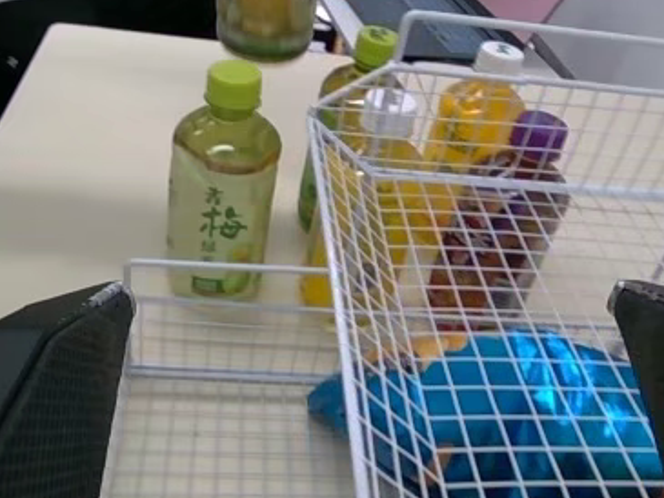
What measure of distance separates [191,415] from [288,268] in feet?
0.31

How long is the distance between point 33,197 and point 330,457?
282 mm

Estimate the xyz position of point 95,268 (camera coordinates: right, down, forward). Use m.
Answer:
(-0.148, 0.012, 0.445)

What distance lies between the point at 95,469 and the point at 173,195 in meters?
0.33

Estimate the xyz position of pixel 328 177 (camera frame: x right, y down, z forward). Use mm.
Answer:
(-1, -27, 265)

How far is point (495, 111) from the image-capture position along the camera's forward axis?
0.43m

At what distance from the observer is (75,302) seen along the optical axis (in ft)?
0.28

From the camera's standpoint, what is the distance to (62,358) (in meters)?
0.07

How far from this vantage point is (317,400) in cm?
37.3

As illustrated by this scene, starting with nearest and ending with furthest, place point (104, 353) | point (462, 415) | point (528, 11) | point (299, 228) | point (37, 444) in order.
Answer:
point (37, 444) → point (104, 353) → point (462, 415) → point (299, 228) → point (528, 11)

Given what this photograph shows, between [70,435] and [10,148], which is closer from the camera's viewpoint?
[70,435]

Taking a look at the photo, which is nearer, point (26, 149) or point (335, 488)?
point (335, 488)

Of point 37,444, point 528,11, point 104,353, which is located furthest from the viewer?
point 528,11

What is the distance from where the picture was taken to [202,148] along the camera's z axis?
1.228ft

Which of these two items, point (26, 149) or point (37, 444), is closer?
point (37, 444)

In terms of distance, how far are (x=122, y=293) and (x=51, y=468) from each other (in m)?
0.03

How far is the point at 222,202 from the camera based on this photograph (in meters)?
0.39

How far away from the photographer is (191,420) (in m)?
0.37

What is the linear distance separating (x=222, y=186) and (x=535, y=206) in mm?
171

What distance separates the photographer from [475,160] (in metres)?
0.41

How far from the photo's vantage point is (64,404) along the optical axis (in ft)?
0.24

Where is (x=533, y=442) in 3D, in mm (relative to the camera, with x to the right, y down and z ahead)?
(81, 77, 286)

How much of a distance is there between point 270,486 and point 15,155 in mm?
333
